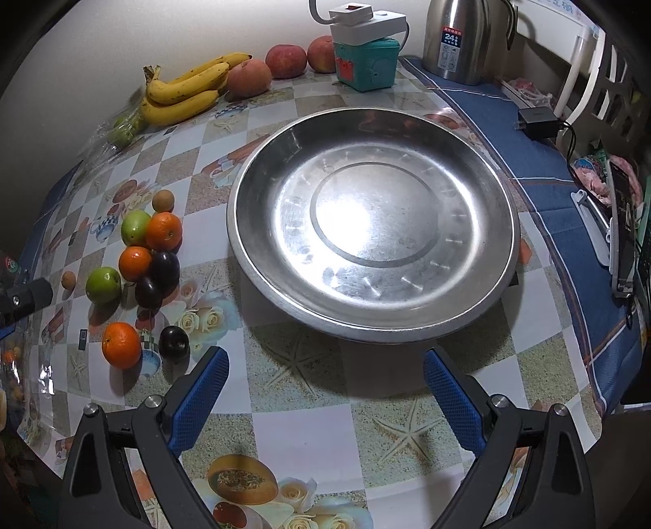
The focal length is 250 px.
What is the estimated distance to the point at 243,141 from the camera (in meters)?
0.28

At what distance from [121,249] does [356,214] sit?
27.3 centimetres

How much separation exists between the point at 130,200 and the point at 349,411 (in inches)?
14.72

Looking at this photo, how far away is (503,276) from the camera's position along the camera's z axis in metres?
0.13

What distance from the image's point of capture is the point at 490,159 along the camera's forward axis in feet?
0.75

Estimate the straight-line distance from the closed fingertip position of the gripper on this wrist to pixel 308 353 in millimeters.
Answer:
36

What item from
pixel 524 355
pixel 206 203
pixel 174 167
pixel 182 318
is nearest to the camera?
pixel 524 355

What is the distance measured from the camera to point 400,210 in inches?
8.05

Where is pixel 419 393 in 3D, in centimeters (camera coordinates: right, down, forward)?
(6.1, 7.3, 14.1)

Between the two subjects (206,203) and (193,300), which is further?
(206,203)

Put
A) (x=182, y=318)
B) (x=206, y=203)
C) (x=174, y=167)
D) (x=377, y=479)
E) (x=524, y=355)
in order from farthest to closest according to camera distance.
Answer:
(x=174, y=167) > (x=206, y=203) > (x=182, y=318) > (x=524, y=355) > (x=377, y=479)

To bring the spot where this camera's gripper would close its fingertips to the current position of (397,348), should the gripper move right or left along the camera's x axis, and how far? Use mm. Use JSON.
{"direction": "right", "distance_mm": 47}

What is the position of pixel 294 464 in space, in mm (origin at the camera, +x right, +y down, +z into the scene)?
(-19, 118, 128)

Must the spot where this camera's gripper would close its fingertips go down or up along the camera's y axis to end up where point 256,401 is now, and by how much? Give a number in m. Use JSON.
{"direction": "down", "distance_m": 0.045}

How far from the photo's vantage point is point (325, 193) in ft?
0.72

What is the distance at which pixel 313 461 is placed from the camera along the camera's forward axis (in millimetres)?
128

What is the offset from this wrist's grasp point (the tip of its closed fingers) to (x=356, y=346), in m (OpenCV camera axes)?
(0.020, 0.007, 0.030)

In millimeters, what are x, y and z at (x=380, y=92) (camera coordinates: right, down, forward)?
(91, -304, 313)

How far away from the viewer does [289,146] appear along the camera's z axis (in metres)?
0.22

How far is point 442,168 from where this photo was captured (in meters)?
0.22

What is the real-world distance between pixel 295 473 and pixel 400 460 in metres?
0.07

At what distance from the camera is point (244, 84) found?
28.9cm

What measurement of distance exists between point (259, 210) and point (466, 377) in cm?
18.8

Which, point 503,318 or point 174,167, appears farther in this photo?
point 174,167

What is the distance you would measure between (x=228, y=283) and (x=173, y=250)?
8.0cm

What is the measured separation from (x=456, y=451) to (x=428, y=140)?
277mm

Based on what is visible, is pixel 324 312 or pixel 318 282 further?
pixel 318 282
